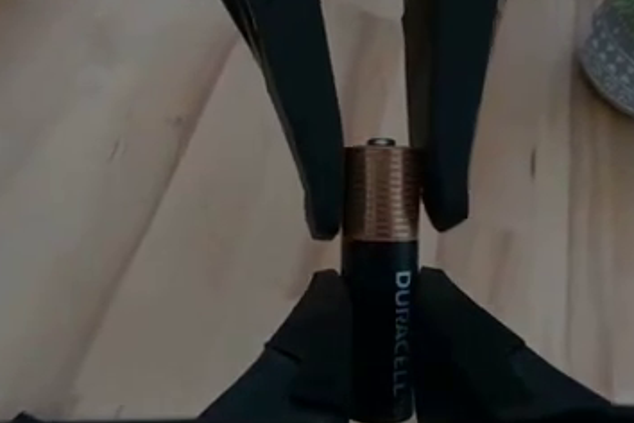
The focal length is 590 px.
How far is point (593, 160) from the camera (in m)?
0.345
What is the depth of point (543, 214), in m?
0.317
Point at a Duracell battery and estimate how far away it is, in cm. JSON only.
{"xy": [384, 296], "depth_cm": 9.7}
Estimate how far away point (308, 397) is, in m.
0.063
